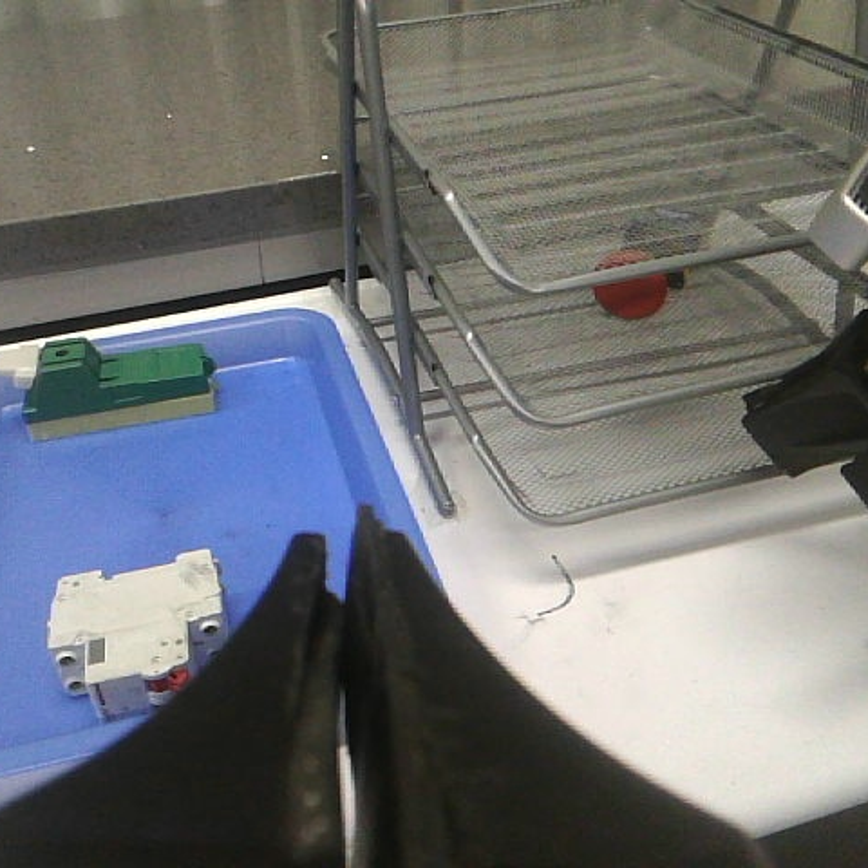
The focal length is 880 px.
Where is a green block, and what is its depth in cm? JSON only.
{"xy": [84, 389], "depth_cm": 55.7}
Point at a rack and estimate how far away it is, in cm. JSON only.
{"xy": [541, 140], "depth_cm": 52.6}
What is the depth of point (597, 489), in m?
0.492
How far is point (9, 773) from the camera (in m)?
0.350
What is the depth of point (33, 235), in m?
0.642
